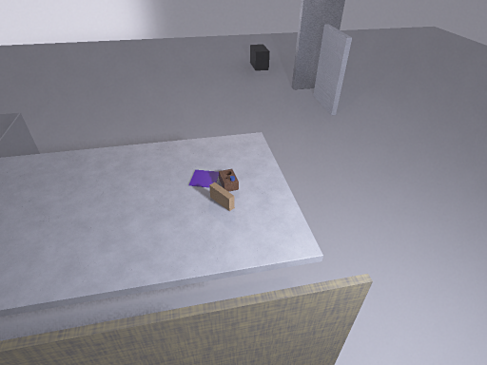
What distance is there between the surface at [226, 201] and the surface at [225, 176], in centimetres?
12.7
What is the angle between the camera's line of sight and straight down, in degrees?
51
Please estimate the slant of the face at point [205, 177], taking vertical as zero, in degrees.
90
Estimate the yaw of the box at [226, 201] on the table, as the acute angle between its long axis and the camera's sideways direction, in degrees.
45
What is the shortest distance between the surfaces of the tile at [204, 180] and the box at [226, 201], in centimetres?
3.2
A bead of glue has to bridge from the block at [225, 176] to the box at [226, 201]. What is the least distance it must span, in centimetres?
2.9
